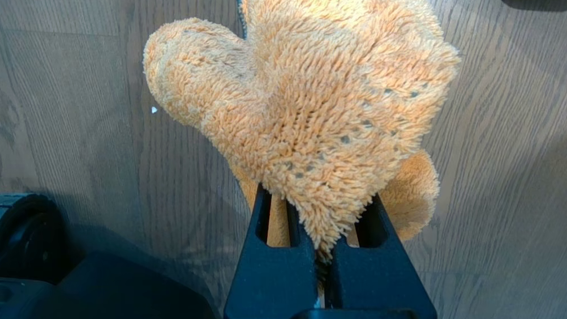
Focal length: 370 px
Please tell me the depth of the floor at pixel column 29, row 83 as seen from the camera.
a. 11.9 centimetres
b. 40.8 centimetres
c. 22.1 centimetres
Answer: b.
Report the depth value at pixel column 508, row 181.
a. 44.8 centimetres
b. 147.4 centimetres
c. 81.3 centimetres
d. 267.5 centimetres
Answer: a.
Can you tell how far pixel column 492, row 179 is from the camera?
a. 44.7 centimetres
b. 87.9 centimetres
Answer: a.
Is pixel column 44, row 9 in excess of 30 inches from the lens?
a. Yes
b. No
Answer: b.
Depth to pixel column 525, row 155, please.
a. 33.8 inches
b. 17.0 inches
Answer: b.
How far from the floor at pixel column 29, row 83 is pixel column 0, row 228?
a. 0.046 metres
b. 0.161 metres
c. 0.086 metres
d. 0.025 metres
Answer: b.
